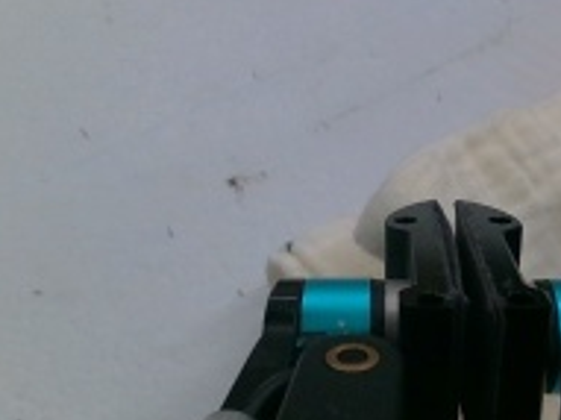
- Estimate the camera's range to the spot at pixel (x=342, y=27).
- 27.5 centimeters
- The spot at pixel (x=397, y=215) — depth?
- 10.3 centimeters
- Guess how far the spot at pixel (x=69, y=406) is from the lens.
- 16.3 centimeters
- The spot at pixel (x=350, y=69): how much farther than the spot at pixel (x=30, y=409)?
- 9.2 centimeters
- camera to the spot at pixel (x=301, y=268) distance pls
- 18.1 centimeters
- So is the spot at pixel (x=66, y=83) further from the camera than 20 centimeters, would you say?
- yes
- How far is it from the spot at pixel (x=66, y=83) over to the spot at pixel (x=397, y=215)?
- 18.4 centimeters
